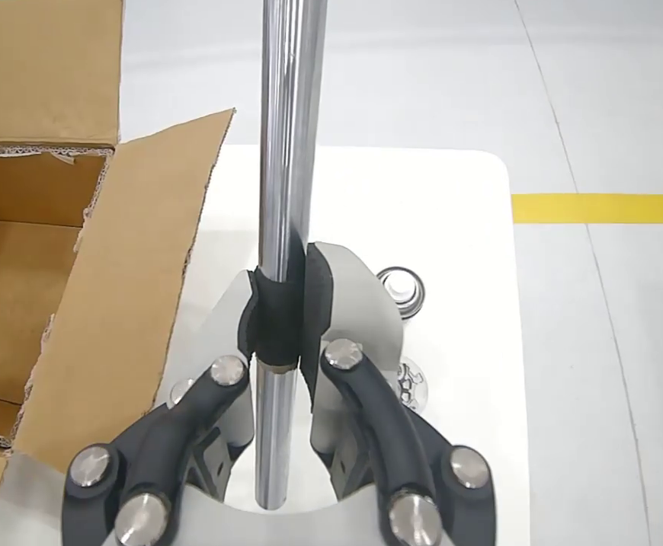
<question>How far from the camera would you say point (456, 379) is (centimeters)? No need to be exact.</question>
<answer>The distance between the lens and point (456, 379) is 37 cm.</answer>
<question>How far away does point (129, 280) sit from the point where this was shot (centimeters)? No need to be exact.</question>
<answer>Point (129, 280) is at a depth of 20 cm.</answer>
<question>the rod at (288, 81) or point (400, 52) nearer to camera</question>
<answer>Of point (400, 52) and the rod at (288, 81), the one nearer the lens is the rod at (288, 81).</answer>
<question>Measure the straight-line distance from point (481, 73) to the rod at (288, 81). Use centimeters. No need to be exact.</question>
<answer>Point (481, 73) and the rod at (288, 81) are 145 cm apart.</answer>
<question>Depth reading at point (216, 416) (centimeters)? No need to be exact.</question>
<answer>From the viewpoint of this photo, point (216, 416) is 7 cm away.</answer>
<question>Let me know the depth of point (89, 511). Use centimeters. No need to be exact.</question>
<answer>Seen from the camera, point (89, 511) lies at a depth of 6 cm.</answer>
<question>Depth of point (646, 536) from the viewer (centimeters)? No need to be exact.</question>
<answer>From the lens, point (646, 536) is about 77 cm away.</answer>
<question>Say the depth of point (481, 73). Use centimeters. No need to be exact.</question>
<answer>The camera is separated from point (481, 73) by 128 cm.</answer>
